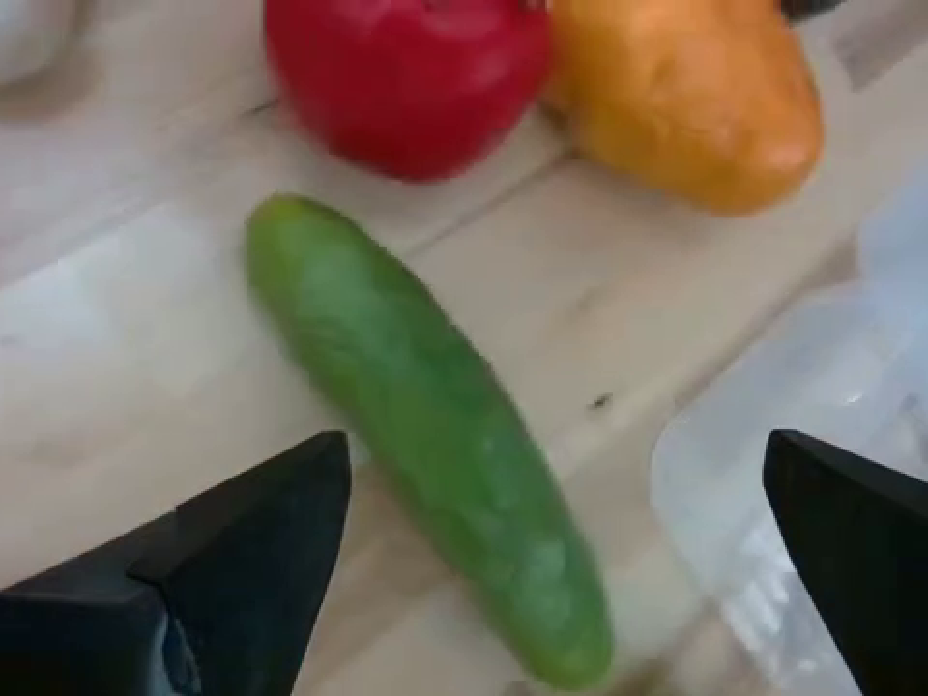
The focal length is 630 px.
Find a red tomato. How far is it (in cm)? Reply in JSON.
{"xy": [403, 76], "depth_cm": 13.2}
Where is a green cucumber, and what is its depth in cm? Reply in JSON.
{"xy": [428, 414], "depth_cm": 15.4}
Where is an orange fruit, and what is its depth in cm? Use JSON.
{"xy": [689, 97], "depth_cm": 16.7}
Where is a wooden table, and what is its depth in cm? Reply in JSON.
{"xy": [53, 389], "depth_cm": 15.4}
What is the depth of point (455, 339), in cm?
15.9
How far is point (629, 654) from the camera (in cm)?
22.2
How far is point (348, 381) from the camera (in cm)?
15.3
